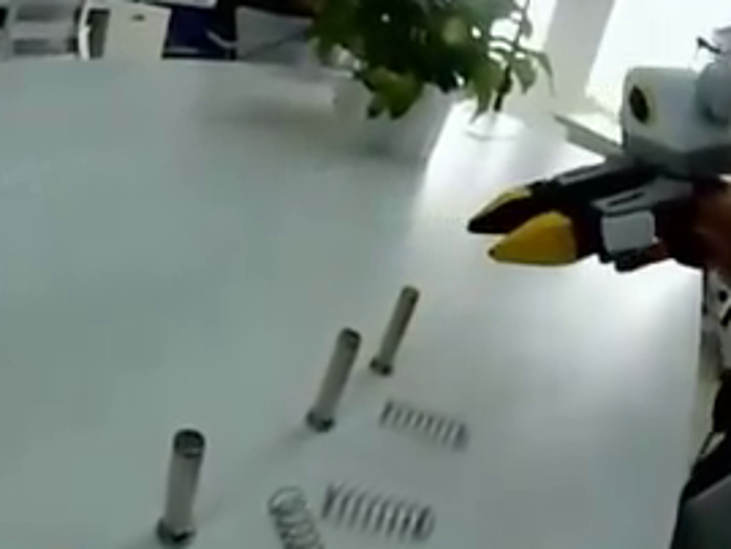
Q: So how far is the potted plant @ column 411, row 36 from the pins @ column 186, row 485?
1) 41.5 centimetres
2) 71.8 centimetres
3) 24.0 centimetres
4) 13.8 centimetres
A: 2
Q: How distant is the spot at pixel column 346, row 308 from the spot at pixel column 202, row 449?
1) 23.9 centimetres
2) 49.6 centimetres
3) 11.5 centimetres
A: 1
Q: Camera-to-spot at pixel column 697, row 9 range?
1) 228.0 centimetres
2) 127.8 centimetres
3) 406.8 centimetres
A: 3
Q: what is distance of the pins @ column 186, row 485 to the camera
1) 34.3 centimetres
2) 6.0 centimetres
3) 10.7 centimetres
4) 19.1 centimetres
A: 4
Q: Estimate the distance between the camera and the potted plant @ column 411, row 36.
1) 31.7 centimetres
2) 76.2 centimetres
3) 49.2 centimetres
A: 2
